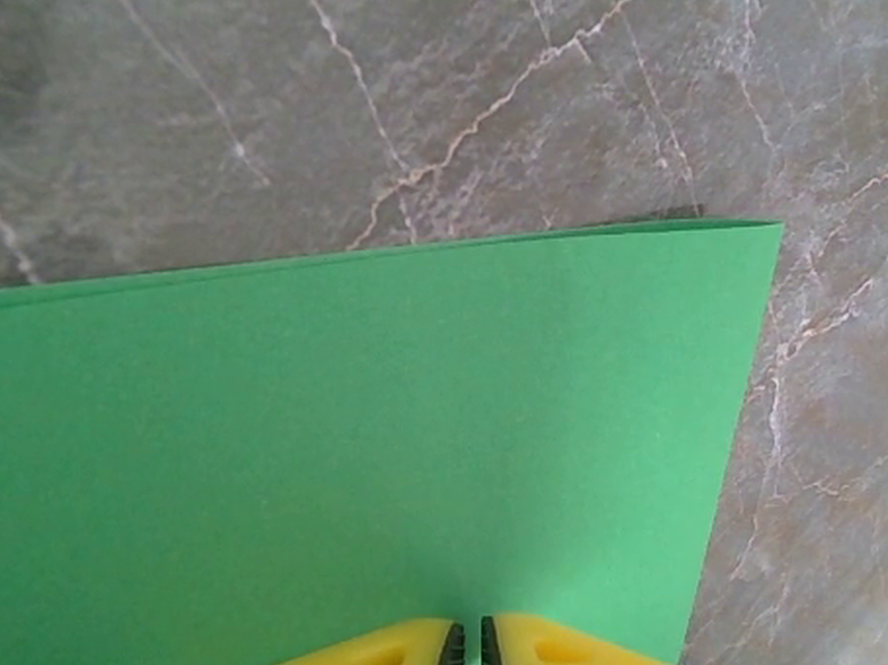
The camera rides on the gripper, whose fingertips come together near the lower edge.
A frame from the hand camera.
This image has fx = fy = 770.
The green paper located at <133, 491> is located 0.049 metres from the end effector's fingertips.
